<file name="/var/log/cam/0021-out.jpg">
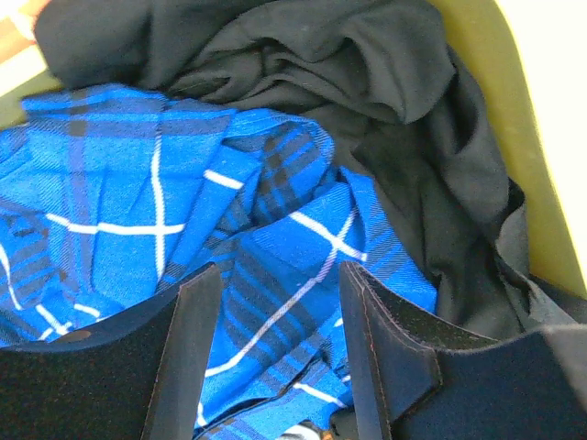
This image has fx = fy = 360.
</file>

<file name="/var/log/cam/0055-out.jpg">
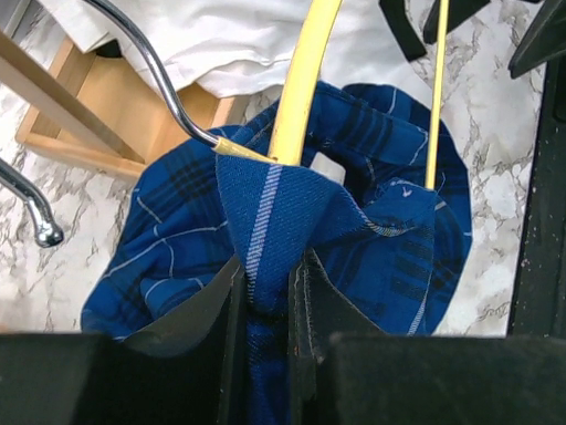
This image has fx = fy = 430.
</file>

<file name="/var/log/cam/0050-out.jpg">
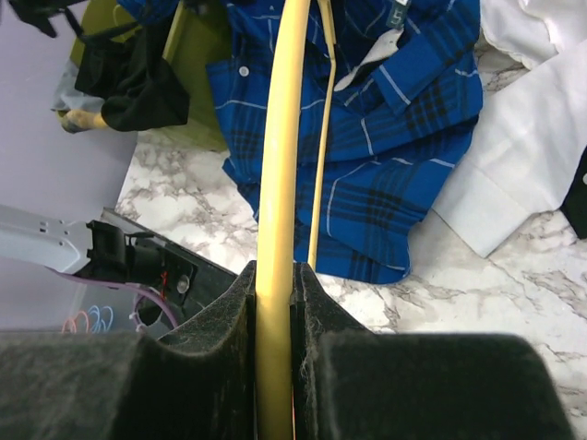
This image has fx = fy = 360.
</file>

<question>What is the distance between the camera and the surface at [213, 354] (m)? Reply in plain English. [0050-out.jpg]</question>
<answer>The camera sees the surface at [213, 354] at a depth of 0.042 m.</answer>
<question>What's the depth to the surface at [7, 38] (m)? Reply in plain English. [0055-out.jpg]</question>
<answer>The z-distance from the camera to the surface at [7, 38] is 0.313 m.</answer>
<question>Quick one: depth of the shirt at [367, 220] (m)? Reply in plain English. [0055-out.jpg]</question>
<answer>The photo places the shirt at [367, 220] at a depth of 0.146 m.</answer>
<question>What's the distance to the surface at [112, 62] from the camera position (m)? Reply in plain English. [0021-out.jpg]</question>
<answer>The distance from the camera to the surface at [112, 62] is 0.125 m.</answer>
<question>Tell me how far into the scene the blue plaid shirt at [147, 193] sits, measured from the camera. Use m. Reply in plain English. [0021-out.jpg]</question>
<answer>The estimated depth of the blue plaid shirt at [147, 193] from the camera is 0.158 m.</answer>
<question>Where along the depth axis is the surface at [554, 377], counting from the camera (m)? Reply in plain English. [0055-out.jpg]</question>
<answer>The distance between the lens and the surface at [554, 377] is 0.031 m.</answer>
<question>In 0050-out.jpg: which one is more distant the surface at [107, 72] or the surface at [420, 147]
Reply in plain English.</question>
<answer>Of the surface at [107, 72] and the surface at [420, 147], the camera is farther from the surface at [107, 72].</answer>
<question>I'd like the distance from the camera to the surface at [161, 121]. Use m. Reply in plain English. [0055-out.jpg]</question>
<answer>Relative to the camera, the surface at [161, 121] sits at a depth of 0.555 m.</answer>
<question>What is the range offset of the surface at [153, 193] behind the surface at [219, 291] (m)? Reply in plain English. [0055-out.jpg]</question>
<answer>The depth of the surface at [153, 193] minus the depth of the surface at [219, 291] comes out to 0.380 m.</answer>
